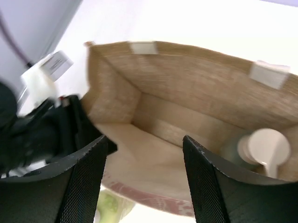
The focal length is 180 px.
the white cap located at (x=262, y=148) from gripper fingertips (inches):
6.9
